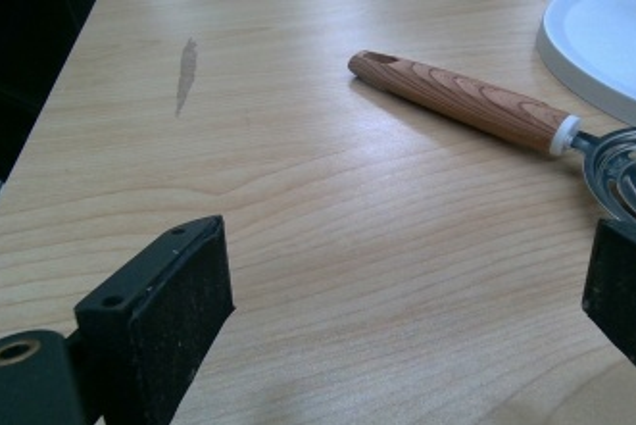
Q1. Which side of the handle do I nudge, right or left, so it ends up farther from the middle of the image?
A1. Left

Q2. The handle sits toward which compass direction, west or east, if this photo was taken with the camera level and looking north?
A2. East

